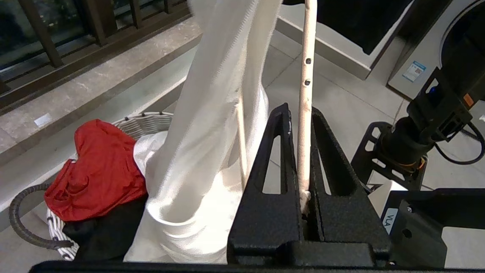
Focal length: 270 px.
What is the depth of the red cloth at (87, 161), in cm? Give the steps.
Actual size: about 19.3 cm
Edge pixels: (79, 127), (101, 215)
Size in pixels = sqrt((101 - 79)^2 + (215 - 127)^2) = 91 px
Depth = focal length * actual size / size in pixels = 270 * 19.3 / 91 = 57.3 cm
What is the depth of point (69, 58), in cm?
74.2
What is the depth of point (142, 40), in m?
0.91
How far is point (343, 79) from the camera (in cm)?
145.6
